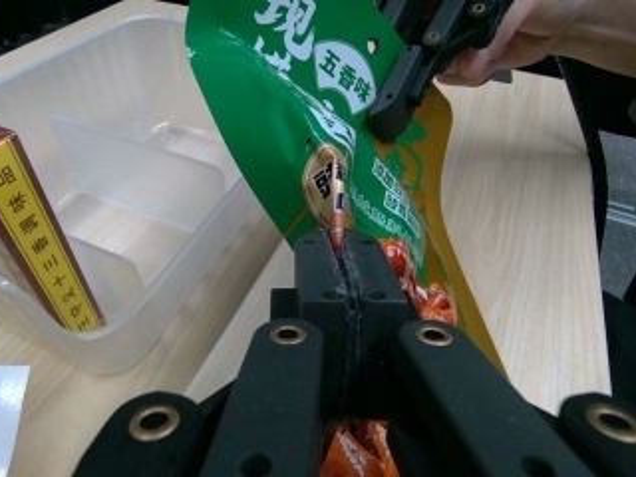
the surface at (215, 36) camera distance ... 126mm
farther from viewpoint the surface at (324, 159) vs the surface at (595, 275) ... the surface at (595, 275)
the surface at (400, 86) camera distance ... 183mm
the surface at (80, 289) distance from viewpoint ... 200mm
depth to the surface at (283, 189) ... 137mm
distance from camera to the surface at (477, 378) ... 62mm
